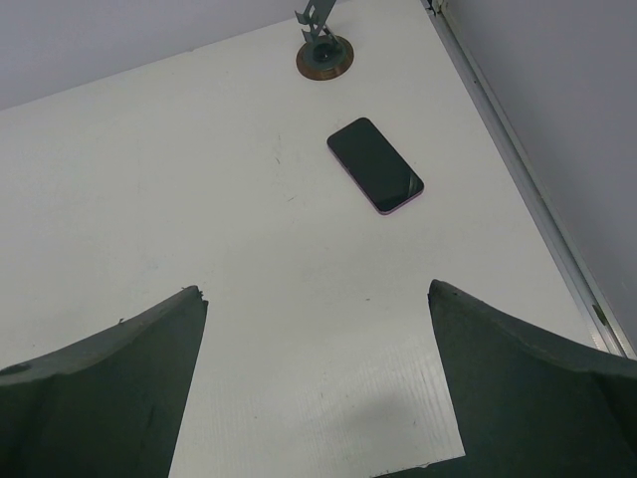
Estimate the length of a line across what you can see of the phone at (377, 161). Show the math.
Real size ≈ 7.0 cm
Edges: (354, 181), (394, 149)
Size in pixels = √((394 - 354)² + (181 - 149)²) = 51 px
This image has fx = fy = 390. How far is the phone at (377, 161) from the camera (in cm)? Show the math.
Distance = focal length · real size / size in pixels = 390 · 7.0 / 51 = 53.5 cm
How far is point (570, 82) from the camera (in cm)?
40.9
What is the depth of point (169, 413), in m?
0.113
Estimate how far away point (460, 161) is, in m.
0.514
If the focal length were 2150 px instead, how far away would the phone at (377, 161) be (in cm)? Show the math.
Distance = focal length · real size / size in pixels = 2150 · 7.0 / 51 = 295.1 cm
